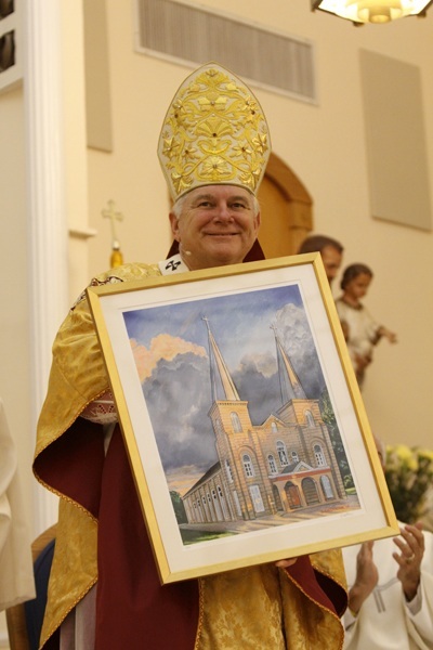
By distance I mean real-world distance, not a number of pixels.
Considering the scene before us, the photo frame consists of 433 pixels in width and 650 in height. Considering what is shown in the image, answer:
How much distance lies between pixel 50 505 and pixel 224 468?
114 inches

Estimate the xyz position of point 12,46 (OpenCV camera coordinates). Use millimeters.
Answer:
(-1087, -1484, 6230)

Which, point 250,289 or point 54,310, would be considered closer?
point 250,289

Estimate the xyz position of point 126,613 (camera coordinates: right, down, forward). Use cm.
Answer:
(-22, 69, 280)

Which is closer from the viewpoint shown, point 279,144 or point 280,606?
point 280,606

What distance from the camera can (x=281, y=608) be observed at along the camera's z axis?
3.02 meters

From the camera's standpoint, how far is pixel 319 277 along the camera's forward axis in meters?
2.98

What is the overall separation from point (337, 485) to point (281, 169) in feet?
25.6

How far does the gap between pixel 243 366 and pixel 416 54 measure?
972cm

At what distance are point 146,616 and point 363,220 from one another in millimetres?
8529

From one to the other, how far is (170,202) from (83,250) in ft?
10.7

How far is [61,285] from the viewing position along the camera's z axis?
19.4 ft

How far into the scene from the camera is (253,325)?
292cm

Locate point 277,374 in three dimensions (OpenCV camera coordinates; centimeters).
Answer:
(15, 12, 287)

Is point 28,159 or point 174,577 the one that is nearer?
point 174,577

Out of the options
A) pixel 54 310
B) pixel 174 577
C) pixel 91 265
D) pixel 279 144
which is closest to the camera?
pixel 174 577

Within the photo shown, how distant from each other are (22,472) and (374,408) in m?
5.50

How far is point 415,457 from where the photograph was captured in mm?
7477

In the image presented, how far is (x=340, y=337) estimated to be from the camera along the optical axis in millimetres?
2938

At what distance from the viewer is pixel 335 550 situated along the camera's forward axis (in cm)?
324

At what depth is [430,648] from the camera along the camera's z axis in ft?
15.4

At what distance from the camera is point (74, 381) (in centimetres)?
297

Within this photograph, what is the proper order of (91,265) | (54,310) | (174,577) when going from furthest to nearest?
1. (91,265)
2. (54,310)
3. (174,577)
